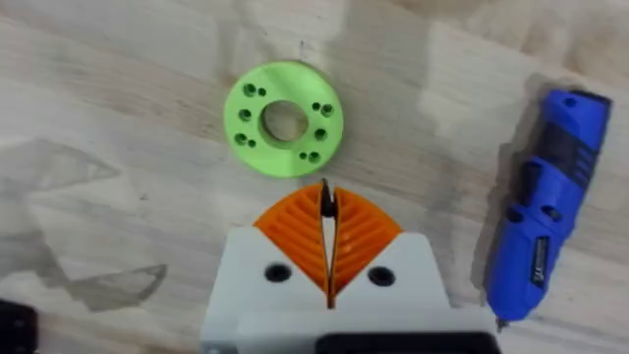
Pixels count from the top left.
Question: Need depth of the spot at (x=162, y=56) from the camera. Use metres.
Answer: 0.268 metres.

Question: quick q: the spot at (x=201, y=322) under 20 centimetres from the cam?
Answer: Nope.

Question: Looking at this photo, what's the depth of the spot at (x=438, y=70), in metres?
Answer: 0.272 metres.

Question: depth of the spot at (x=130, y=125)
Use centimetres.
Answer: 29.1 centimetres.

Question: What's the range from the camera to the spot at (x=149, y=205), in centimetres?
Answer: 32.4 centimetres.

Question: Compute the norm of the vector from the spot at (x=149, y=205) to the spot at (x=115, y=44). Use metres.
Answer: 0.137 metres.

